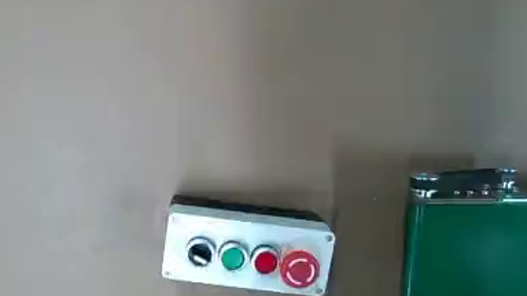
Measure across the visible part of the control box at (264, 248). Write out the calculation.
Real span: about 16.9 cm
Opposite edges: (167, 236), (332, 257)
Span in the image = sqrt((332 - 167)^2 + (257 - 236)^2) = 166 px
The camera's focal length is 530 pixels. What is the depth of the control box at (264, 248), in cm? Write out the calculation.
Distance from the camera = focal length * real span / span in the image = 530 * 16.9 / 166 = 54.0 cm
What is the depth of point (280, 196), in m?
0.599
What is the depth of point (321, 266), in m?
0.541
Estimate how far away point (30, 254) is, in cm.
61.0
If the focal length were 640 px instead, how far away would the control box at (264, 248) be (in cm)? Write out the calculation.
Distance from the camera = focal length * real span / span in the image = 640 * 16.9 / 166 = 65.2 cm
